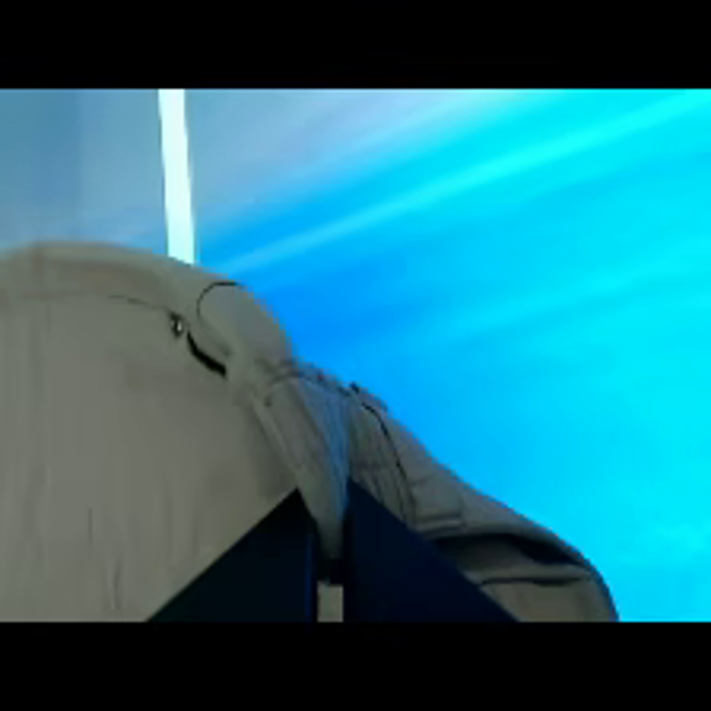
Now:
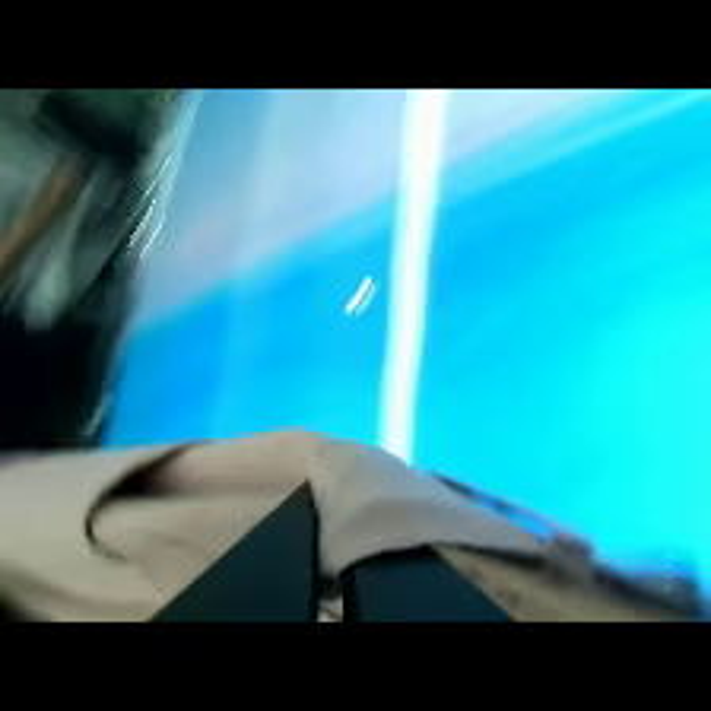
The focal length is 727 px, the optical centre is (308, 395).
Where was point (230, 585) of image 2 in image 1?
on the gripper
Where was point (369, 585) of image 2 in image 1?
on the gripper
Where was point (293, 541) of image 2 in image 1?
on the gripper
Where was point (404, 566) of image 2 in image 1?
on the gripper
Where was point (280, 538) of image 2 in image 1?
on the gripper
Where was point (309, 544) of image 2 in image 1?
on the gripper
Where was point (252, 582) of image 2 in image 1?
on the gripper
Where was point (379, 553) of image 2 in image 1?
on the gripper
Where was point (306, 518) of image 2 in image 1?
on the gripper
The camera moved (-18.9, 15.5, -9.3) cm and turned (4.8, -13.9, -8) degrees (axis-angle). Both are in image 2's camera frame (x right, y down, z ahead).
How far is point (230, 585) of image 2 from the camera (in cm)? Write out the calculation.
Same point in image 1: it moves with the camera, so can't triangulate
Depth by eye ≈ 11.2 cm
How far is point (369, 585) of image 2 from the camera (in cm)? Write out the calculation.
Same point in image 1: it moves with the camera, so can't triangulate
Depth by eye ≈ 11.5 cm
